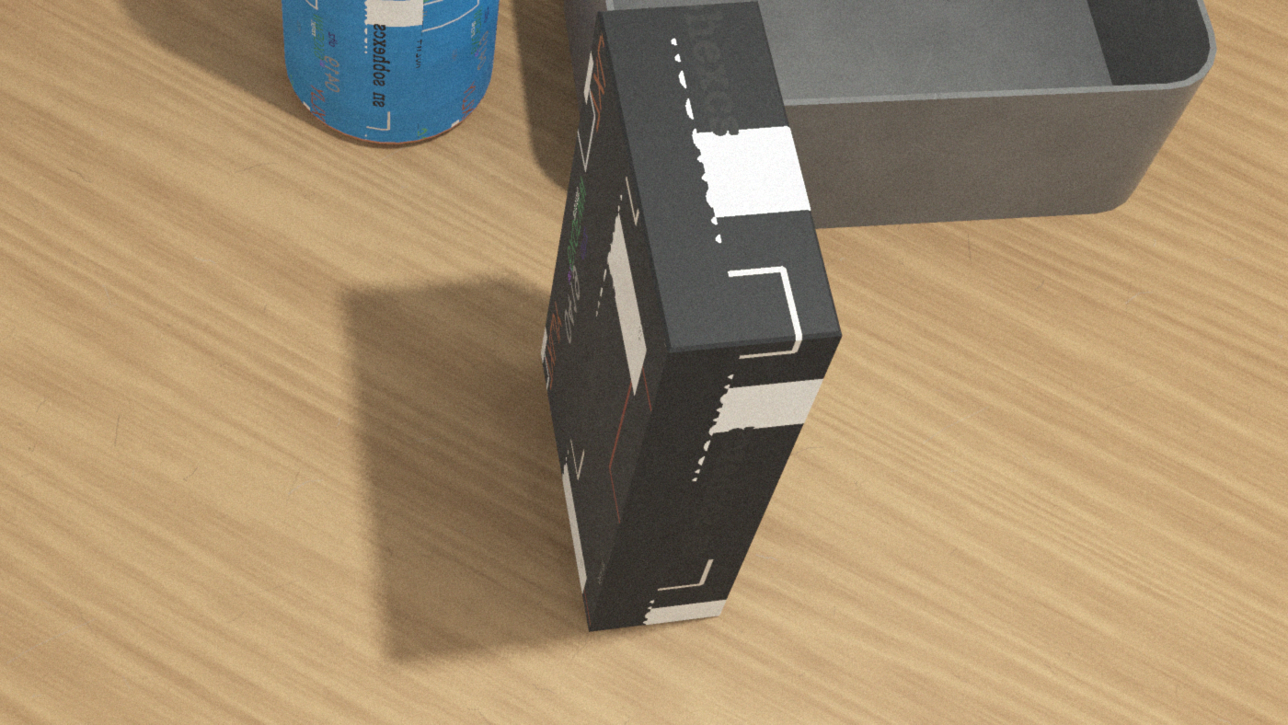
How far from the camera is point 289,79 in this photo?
62.1cm

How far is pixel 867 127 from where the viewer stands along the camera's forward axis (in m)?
0.58

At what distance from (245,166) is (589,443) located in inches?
6.48

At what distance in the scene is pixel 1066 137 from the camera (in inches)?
23.55

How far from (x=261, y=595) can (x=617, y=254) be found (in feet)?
0.53

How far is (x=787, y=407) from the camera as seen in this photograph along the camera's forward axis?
44.2cm

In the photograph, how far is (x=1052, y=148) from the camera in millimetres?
603

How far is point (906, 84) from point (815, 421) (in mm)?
131

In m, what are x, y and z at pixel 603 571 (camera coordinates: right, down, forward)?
(-0.011, 0.055, 0.517)

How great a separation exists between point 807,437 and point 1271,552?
14.4cm

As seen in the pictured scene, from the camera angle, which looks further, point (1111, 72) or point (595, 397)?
point (1111, 72)

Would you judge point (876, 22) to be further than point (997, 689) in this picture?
Yes

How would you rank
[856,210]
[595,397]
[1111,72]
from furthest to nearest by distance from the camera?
[1111,72], [856,210], [595,397]

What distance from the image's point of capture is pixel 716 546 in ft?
1.67

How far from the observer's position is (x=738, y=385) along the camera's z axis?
1.403 feet

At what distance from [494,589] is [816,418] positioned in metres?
0.11

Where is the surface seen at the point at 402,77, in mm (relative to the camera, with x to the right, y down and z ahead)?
(-72, -85, 586)

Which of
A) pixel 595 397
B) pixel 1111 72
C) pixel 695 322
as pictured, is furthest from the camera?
pixel 1111 72

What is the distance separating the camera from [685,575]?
0.53 metres

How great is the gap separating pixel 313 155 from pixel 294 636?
0.16 metres

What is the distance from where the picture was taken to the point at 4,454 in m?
0.56

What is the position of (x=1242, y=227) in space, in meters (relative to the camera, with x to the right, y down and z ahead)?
(0.197, -0.044, 0.647)
